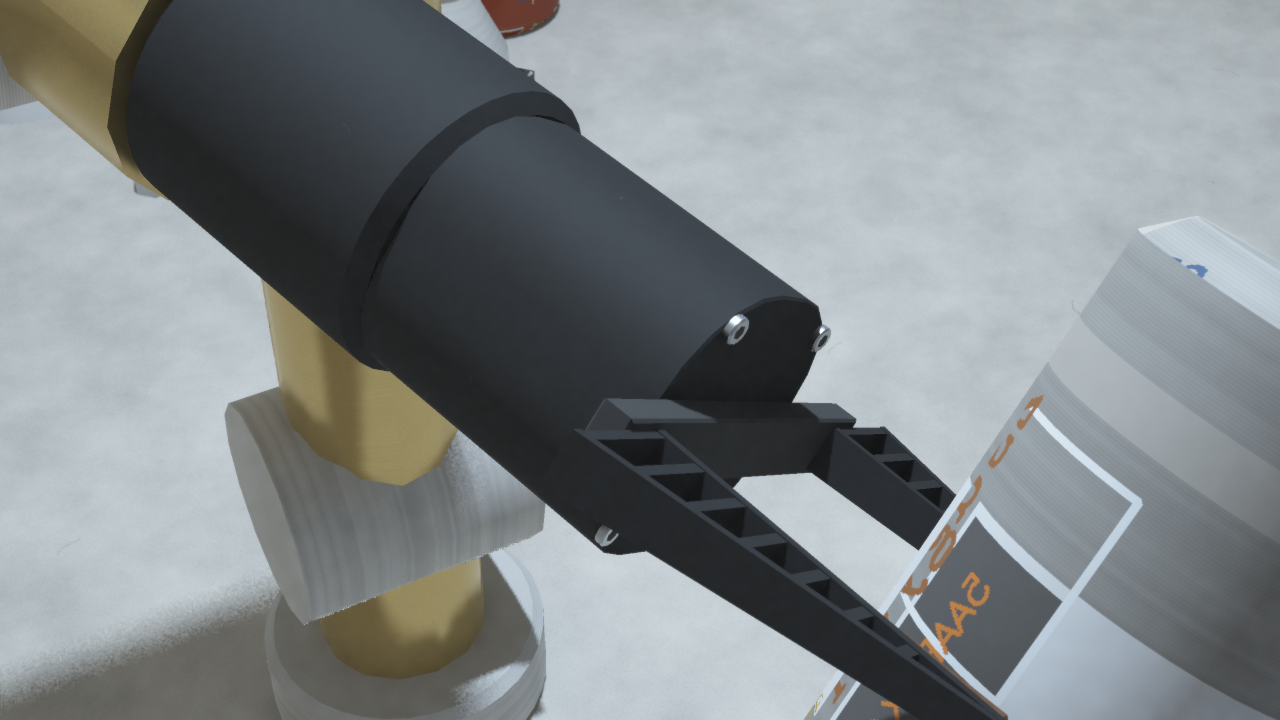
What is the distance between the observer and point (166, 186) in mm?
336

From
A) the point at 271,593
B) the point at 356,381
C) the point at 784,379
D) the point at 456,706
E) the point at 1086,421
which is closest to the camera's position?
the point at 1086,421

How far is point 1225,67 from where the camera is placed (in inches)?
41.85

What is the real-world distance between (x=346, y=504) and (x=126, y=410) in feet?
0.907

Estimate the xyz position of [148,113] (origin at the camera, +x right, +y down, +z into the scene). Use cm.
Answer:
(-8.8, -4.4, 32.8)

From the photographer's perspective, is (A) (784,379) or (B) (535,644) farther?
(B) (535,644)

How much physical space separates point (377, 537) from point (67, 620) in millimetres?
204

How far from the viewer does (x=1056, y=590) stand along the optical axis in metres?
0.245

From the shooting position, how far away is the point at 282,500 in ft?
1.972

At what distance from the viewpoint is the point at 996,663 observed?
0.817 ft

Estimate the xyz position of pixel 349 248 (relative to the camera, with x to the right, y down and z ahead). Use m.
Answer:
(-0.048, -0.019, 0.304)

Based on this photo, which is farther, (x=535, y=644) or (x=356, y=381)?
(x=535, y=644)

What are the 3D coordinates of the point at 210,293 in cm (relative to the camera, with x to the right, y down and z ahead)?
(-21.4, -3.3, 91.1)

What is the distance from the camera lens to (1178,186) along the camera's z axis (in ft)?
3.196

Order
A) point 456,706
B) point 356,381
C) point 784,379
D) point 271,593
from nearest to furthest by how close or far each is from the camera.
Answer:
point 784,379
point 356,381
point 456,706
point 271,593

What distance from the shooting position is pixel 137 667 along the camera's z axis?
0.731 metres

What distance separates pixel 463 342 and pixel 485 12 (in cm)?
56.7

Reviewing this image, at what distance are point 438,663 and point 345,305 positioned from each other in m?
0.392

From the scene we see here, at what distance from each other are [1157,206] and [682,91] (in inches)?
10.72

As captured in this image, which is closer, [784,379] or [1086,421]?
[1086,421]

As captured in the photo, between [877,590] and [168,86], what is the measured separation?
49.4 cm

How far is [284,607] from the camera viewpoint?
708 millimetres

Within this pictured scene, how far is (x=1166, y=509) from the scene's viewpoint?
0.238 metres
